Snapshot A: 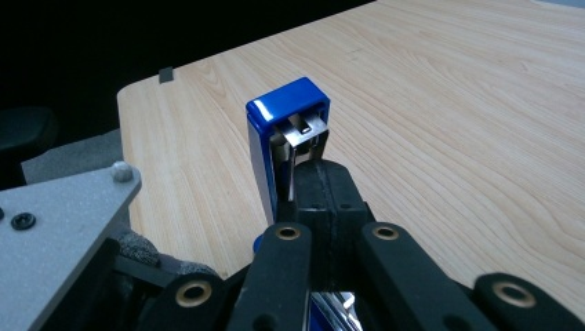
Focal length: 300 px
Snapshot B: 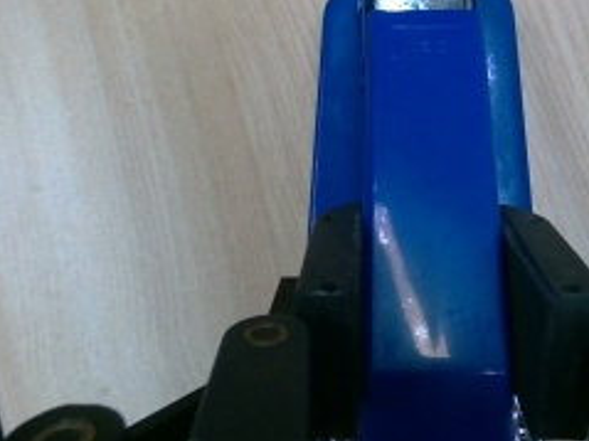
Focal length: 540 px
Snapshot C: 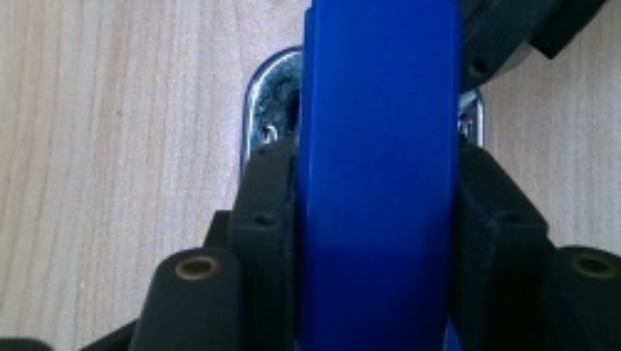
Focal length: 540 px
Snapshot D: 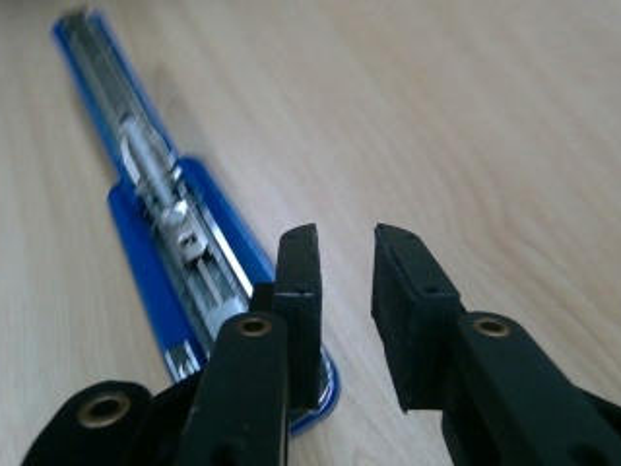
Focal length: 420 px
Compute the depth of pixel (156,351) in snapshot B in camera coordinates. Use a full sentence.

The distance from the camera to pixel (156,351) in snapshot B is 6.1 inches.

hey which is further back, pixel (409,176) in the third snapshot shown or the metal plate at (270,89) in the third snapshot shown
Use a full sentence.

Between pixel (409,176) in the third snapshot shown and the metal plate at (270,89) in the third snapshot shown, the more distant from the lens is the metal plate at (270,89) in the third snapshot shown.

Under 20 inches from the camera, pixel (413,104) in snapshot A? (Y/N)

Y

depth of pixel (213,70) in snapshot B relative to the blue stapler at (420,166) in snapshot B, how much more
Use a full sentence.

Depth-wise, pixel (213,70) in snapshot B exceeds the blue stapler at (420,166) in snapshot B by 2.6 inches.

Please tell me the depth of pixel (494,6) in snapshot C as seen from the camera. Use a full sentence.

Pixel (494,6) in snapshot C lies at roughly 3.2 inches from the camera.

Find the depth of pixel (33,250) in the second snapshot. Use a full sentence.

The estimated depth of pixel (33,250) in the second snapshot from the camera is 6.4 inches.

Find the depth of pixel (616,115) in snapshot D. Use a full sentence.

Pixel (616,115) in snapshot D lies at roughly 9.8 inches from the camera.

